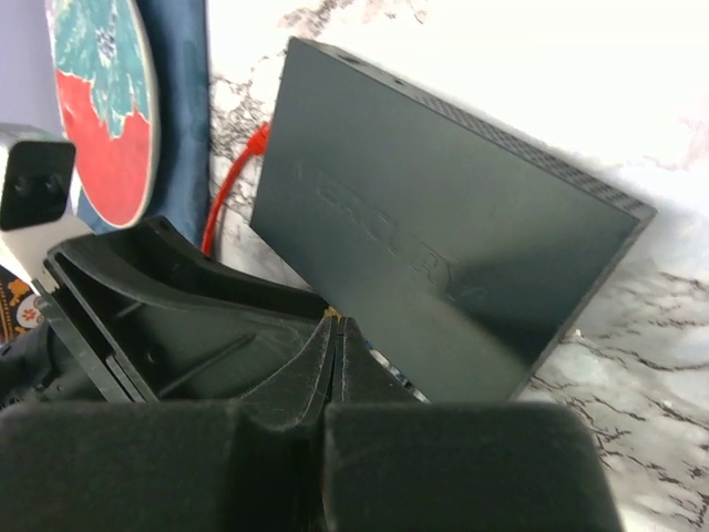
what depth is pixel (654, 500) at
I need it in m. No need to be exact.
The depth is 0.15 m.

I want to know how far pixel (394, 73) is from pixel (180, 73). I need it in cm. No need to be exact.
They're about 17 cm apart.

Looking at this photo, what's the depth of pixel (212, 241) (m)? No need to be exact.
Roughly 0.32 m.

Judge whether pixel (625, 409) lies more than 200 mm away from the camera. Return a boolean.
False

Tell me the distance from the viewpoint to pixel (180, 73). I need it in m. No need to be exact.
Maybe 0.29 m.

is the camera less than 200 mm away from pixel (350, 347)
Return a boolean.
True

